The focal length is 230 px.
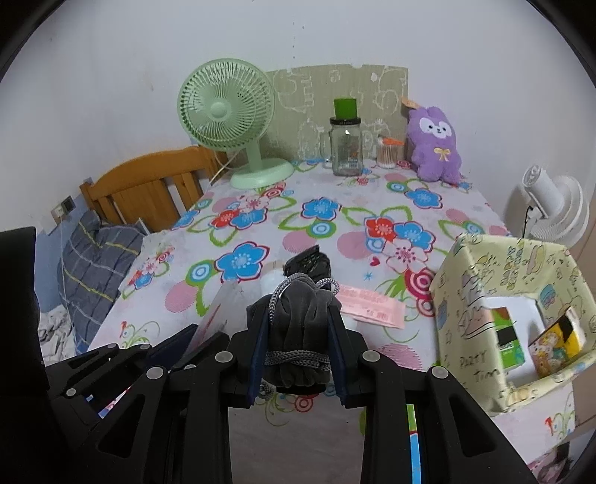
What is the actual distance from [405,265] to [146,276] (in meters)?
0.42

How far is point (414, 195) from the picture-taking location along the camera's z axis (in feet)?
1.39

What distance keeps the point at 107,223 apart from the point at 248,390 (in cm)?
127.0

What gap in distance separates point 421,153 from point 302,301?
0.52 meters

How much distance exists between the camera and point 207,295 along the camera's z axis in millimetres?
299

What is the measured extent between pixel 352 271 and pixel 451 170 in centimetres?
39.8

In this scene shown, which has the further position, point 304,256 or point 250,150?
point 250,150

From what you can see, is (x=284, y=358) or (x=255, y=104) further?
(x=255, y=104)

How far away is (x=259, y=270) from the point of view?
0.32 m

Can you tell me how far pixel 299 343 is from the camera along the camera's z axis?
11.1cm

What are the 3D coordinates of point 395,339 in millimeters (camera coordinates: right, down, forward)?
(105, 89, 215)

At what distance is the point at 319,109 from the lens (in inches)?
21.26

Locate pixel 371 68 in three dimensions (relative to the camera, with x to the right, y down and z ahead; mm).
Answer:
(197, -489, 427)

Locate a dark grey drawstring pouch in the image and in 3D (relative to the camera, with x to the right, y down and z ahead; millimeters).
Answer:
(300, 317), at (2, 31, 113)

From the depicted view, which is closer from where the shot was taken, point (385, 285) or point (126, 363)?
point (126, 363)

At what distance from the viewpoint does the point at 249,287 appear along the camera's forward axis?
300mm

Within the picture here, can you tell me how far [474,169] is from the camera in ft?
1.74

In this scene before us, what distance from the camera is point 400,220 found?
366 millimetres
